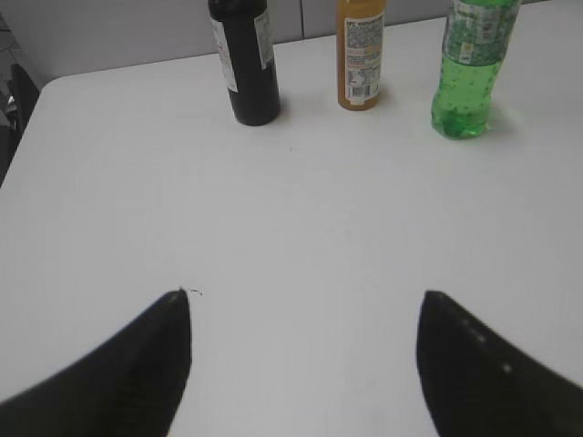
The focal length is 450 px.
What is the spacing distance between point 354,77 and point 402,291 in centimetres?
25.2

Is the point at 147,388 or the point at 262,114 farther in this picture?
the point at 262,114

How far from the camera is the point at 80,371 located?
0.079 metres

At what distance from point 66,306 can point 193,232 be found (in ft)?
0.424

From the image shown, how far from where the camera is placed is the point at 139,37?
25.11 inches

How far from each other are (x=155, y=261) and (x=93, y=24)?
379 mm

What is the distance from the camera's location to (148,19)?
62.0 centimetres

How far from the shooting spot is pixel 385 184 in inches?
18.58

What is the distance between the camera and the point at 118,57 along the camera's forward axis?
2.153 ft

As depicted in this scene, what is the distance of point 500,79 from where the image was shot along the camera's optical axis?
1.857 ft

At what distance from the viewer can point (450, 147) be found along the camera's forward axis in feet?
1.625

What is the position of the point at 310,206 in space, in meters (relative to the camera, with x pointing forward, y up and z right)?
(0.463, -0.001, 0.016)

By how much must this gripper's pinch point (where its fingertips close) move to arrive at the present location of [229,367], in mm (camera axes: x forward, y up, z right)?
(238, -97, -54)

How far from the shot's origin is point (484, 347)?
8.8 cm

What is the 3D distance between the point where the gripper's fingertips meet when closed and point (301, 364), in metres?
0.253

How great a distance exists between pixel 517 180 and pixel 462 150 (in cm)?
6.6

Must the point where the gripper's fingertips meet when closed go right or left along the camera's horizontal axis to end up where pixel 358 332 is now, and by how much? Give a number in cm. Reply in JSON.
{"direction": "right", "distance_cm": 5.0}

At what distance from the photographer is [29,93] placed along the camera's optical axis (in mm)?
759

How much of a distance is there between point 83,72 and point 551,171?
0.629 metres

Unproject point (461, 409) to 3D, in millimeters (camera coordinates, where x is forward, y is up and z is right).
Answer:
(93, -42, 35)

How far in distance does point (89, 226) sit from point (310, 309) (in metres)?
0.250

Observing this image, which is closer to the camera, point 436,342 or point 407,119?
point 436,342

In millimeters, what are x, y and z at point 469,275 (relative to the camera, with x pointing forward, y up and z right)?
(391, -61, 152)

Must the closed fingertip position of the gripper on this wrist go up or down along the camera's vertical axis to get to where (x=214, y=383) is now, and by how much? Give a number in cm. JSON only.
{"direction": "down", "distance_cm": 10.6}

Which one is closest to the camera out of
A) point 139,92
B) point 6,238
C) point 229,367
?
point 229,367

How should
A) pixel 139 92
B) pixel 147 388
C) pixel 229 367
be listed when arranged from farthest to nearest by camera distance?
pixel 139 92 → pixel 229 367 → pixel 147 388

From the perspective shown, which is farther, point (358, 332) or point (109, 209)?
point (109, 209)
